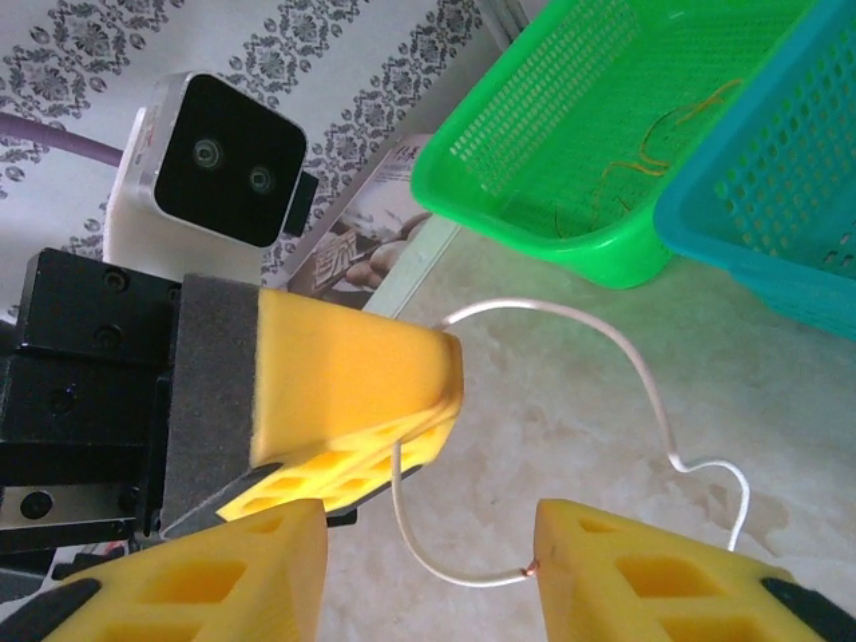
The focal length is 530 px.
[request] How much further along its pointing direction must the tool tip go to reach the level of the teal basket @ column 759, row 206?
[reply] About 23.8 cm.
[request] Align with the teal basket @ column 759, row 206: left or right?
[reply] Right.
